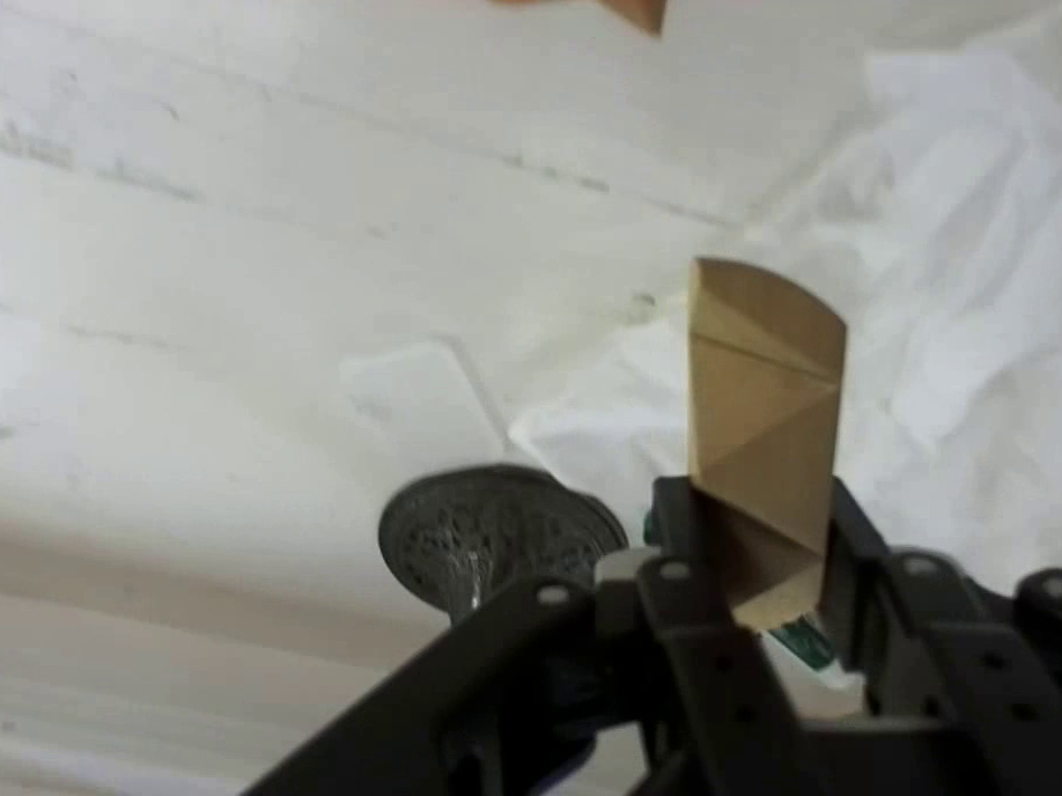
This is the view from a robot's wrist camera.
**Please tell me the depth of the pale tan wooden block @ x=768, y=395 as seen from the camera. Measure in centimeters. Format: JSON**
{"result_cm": 14.7}

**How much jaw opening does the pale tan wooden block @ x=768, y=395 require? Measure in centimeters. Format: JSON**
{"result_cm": 2.6}

